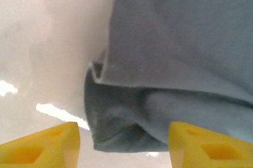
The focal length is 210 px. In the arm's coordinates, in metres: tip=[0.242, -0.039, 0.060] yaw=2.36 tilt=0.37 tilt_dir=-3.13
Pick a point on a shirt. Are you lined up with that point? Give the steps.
Shirt: at (120, 127)
Where the gripper would land: (110, 104)
Error right in the image ≈ 0.006 m
Error up in the image ≈ -0.016 m
Image right, in the arm's axes = (cos(yaw), sin(yaw)) = (cos(2.36), sin(2.36)) = (-0.710, 0.704)
Image up, in the arm's axes = (-sin(yaw), cos(yaw)) = (-0.704, -0.710)
Move = error right × image right + error up × image up = 0.006 × (-0.710, 0.704) + (-0.016) × (-0.704, -0.710) = (0.007, 0.016) m
Target = tip + move = (0.242, -0.039) + (0.007, 0.016) = (0.249, -0.023) m
Length of the move = √(0.007² + 0.016²) = 0.017 m
Lined up (within 0.02 m)? 0.017 < 0.02, so yes
